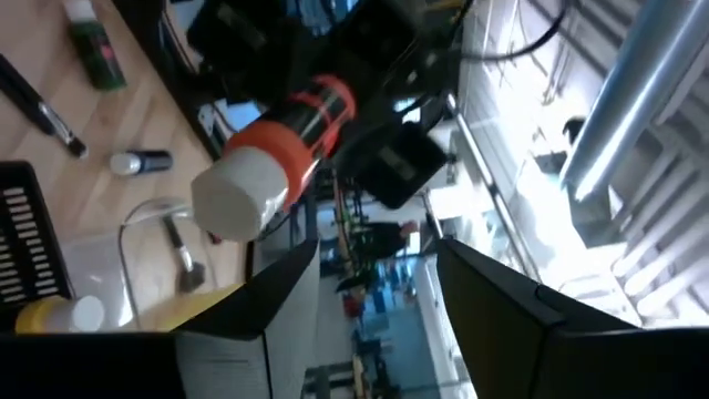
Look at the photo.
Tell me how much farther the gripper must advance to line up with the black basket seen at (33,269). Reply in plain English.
Ignoring sideways offset, the black basket seen at (33,269) is ahead of the fingertips along the gripper's pointing direction by 150 mm.
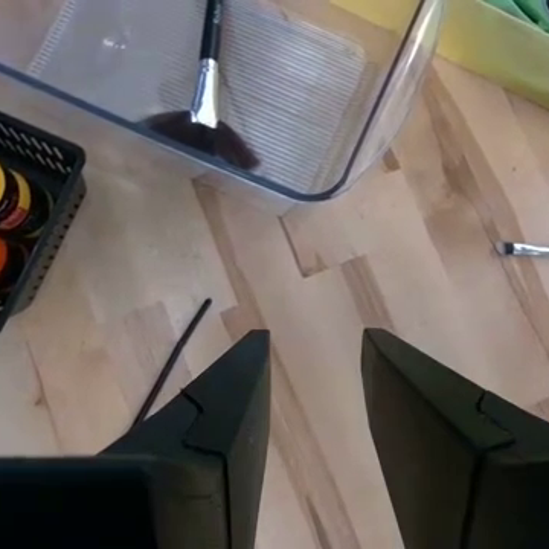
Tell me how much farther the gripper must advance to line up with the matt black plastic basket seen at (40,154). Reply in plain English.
Ignoring sideways offset, the matt black plastic basket seen at (40,154) is ahead of the fingertips along the gripper's pointing direction by 203 mm.
